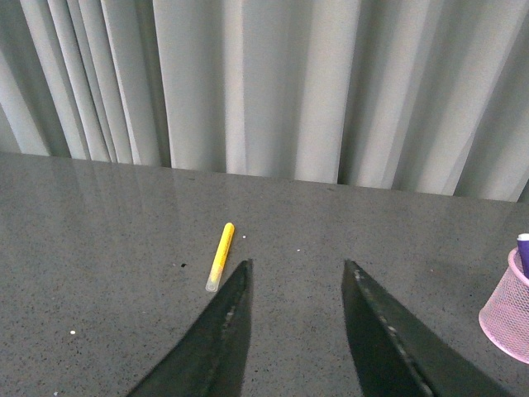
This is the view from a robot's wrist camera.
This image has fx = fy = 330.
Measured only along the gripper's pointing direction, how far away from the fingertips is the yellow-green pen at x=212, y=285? 23.1 centimeters
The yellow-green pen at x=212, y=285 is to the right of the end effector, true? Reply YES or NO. NO
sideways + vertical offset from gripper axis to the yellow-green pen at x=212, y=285 left: 7.5 centimeters / down: 22.8 centimeters
